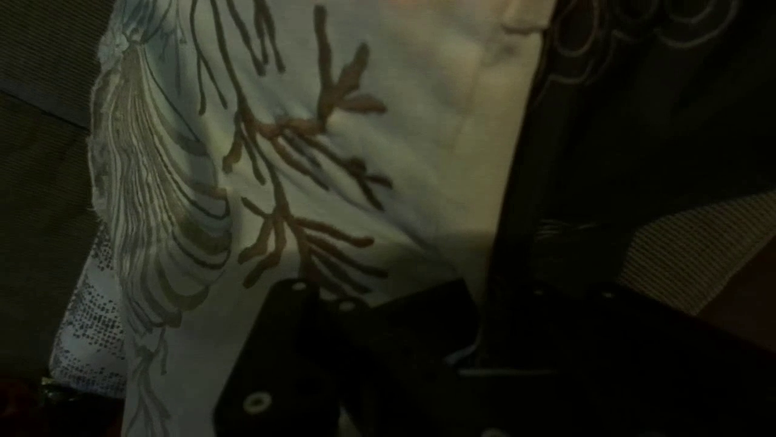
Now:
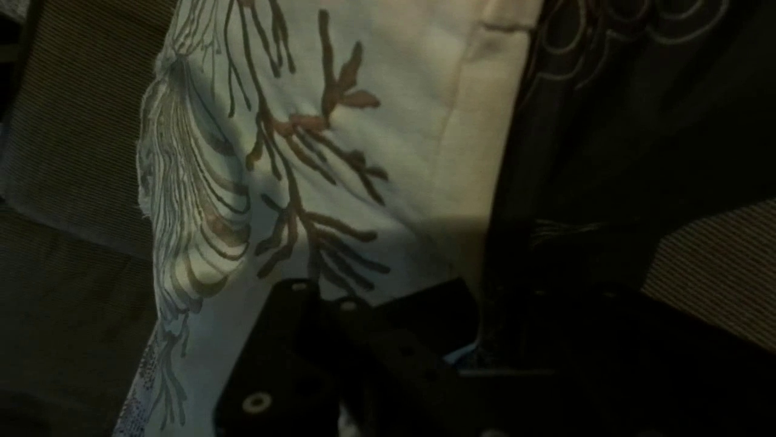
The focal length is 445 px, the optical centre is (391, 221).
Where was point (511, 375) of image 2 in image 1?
on the gripper
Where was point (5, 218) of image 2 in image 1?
out of view
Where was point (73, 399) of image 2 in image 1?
[10, 299]
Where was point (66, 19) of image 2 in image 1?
out of view
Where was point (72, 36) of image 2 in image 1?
out of view
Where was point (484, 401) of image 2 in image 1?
on the gripper
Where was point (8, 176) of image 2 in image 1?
out of view
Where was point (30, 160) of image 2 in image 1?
out of view
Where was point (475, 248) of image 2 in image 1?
moved
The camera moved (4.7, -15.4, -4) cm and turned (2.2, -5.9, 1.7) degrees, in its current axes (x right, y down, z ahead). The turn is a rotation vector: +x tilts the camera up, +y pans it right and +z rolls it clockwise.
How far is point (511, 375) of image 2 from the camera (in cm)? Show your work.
Match in image 1: it moves with the camera, so can't triangulate
Depth by eye ≈ 8.7 cm
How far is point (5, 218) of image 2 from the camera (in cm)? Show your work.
Match in image 1: out of view, so can't triangulate
Depth by eye ≈ 67.7 cm
